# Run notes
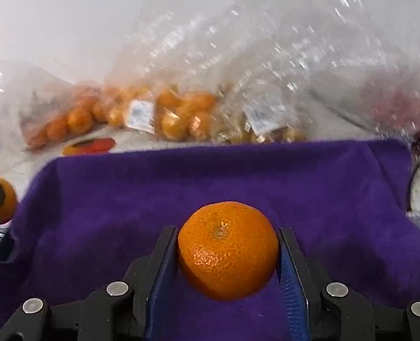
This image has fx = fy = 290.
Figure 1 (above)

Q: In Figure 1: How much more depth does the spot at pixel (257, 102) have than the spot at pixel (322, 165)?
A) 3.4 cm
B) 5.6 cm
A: B) 5.6 cm
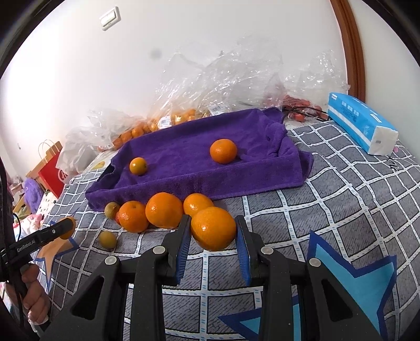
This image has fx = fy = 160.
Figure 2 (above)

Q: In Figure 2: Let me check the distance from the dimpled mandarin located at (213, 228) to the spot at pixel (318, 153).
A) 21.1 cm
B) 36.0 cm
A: A) 21.1 cm
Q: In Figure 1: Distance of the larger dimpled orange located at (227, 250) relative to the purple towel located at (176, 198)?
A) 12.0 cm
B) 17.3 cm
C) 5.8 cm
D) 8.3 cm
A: B) 17.3 cm
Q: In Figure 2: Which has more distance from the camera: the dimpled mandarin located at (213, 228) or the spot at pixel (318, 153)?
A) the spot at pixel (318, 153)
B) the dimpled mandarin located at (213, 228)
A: A) the spot at pixel (318, 153)
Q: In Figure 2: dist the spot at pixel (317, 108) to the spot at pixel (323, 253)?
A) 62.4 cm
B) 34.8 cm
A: B) 34.8 cm
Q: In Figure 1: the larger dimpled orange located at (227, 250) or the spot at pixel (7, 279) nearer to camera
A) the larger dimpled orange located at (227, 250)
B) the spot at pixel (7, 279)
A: A) the larger dimpled orange located at (227, 250)
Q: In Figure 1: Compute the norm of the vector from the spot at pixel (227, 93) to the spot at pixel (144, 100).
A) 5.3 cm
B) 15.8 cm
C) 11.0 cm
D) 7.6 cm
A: C) 11.0 cm
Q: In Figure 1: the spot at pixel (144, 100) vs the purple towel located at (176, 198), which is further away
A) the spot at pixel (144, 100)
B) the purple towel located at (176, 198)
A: A) the spot at pixel (144, 100)
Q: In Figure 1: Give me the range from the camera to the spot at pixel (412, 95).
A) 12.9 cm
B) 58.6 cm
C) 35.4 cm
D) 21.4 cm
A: D) 21.4 cm
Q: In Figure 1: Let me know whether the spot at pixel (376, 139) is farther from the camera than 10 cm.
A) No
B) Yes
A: B) Yes
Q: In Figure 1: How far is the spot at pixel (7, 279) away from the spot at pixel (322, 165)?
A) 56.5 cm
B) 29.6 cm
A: B) 29.6 cm
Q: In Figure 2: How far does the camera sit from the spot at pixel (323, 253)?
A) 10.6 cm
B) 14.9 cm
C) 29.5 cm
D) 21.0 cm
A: A) 10.6 cm
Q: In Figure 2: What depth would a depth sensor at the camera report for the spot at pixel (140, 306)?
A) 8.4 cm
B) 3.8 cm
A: B) 3.8 cm
